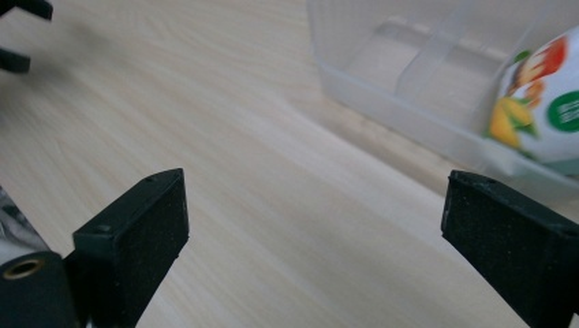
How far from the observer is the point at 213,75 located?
0.332m

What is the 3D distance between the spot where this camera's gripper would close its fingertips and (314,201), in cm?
13.6

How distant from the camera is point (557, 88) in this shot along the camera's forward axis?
18.0cm

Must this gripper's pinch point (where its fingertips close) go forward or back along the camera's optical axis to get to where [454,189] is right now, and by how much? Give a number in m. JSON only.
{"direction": "back", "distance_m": 0.019}

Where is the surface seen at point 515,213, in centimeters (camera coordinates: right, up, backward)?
(5.5, -1.2, -7.2)

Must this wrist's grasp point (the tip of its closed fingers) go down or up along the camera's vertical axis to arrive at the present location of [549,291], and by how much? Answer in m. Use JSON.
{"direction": "down", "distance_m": 0.021}

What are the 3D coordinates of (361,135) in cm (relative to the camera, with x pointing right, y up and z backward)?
(6.5, 2.5, -26.6)

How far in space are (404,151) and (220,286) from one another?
18.6 centimetres

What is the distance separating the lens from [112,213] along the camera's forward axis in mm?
67

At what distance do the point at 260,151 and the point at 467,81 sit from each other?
20.3 cm

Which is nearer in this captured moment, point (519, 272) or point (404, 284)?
point (519, 272)

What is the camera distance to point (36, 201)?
0.957ft

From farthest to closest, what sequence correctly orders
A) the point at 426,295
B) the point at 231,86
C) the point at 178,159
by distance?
the point at 231,86, the point at 178,159, the point at 426,295

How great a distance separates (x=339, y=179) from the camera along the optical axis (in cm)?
25.1

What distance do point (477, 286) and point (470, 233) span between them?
14.8 cm

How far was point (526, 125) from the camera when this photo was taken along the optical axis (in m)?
0.191

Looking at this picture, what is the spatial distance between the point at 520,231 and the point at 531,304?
0.016 m

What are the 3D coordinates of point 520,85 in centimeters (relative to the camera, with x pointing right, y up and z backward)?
(16.1, 5.4, -20.5)

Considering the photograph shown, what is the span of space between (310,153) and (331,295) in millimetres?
117

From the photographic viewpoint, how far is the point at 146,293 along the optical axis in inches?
2.84

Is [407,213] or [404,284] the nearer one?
[404,284]

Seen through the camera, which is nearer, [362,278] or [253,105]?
[362,278]

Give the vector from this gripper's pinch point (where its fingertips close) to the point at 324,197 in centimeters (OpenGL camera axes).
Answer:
(2.0, -2.1, -13.4)

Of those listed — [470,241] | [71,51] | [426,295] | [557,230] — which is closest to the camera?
[557,230]

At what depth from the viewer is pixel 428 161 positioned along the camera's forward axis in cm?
24.5

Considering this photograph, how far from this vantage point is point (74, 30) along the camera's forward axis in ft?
1.371

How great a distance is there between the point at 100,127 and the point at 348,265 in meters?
0.297
